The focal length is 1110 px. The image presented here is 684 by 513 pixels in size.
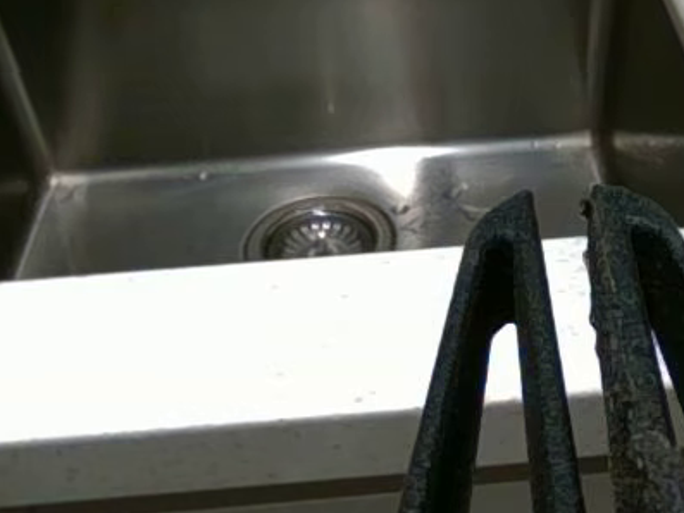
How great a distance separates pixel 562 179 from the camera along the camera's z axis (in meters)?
0.912

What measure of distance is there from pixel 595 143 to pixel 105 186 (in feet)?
1.365

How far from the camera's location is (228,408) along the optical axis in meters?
0.462

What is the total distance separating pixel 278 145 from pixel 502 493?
1.718 ft

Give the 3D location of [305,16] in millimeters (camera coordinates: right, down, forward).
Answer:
(-26, -190, 892)

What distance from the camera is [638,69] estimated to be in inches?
30.73

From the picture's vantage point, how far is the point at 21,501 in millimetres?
486

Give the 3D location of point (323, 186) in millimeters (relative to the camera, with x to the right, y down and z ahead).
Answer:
(-13, -58, 943)

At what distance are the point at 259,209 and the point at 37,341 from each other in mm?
435

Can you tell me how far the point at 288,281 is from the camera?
0.518m

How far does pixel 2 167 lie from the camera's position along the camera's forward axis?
35.44 inches

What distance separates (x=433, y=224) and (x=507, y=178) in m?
0.083

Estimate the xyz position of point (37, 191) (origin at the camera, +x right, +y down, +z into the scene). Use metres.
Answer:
(-0.246, -0.053, 0.949)

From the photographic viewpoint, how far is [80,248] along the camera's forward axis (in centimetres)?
91.3

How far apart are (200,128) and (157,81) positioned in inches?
2.10

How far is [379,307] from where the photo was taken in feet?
1.630

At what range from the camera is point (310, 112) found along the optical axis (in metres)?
0.944

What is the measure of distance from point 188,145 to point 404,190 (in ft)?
0.615
